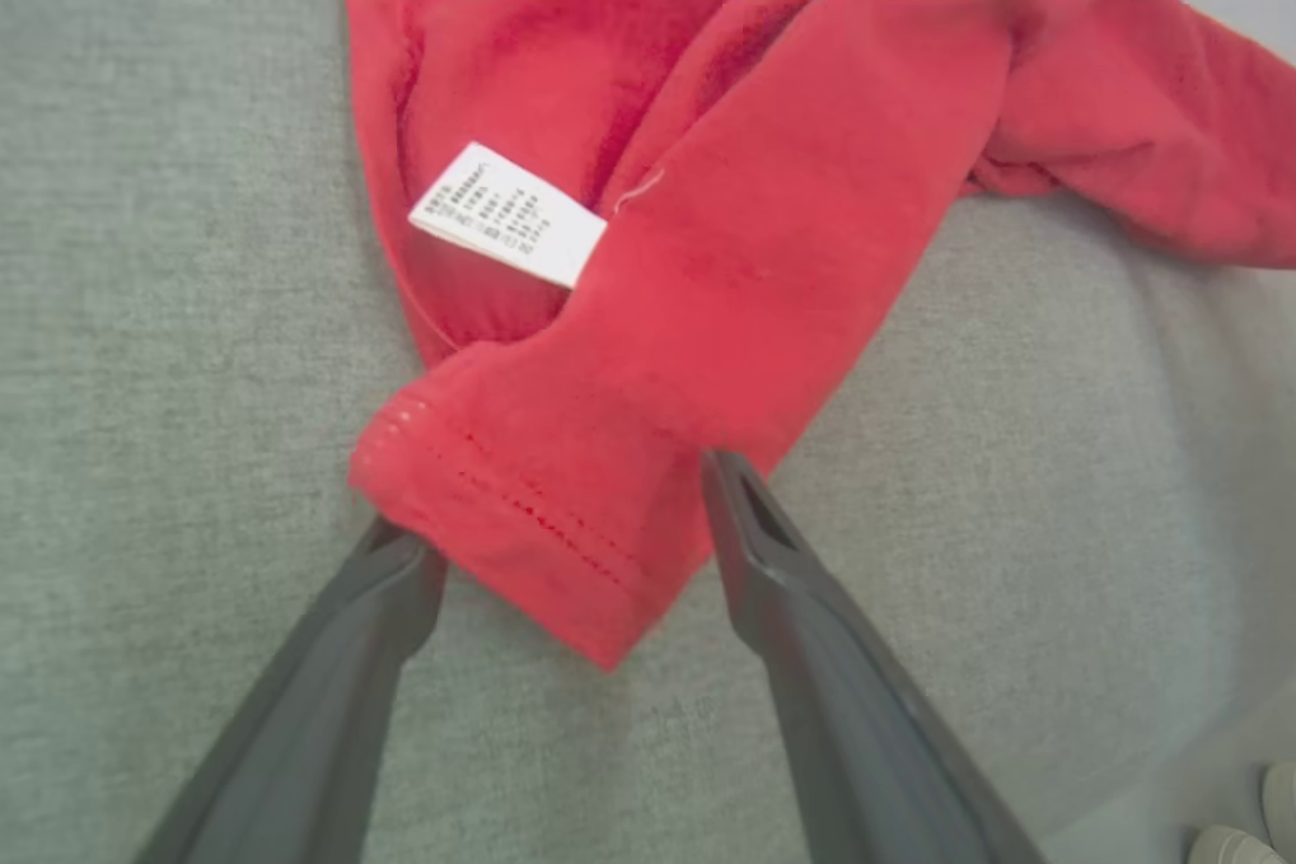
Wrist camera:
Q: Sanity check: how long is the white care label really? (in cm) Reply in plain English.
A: At full length, the white care label measures close to 3.4 centimeters.
